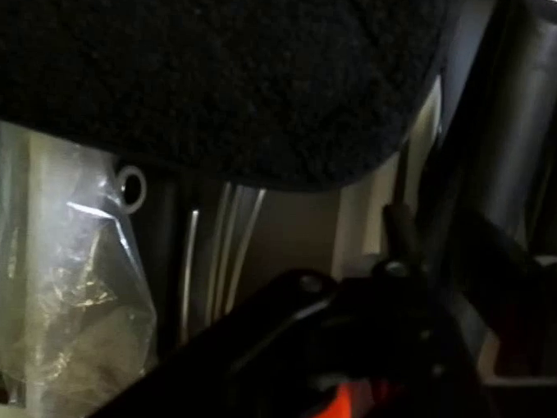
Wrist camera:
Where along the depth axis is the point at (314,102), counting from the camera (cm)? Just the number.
15.1
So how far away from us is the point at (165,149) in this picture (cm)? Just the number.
16.1
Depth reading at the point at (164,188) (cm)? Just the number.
22.1
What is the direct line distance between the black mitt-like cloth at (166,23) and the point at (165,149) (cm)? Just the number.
3.2
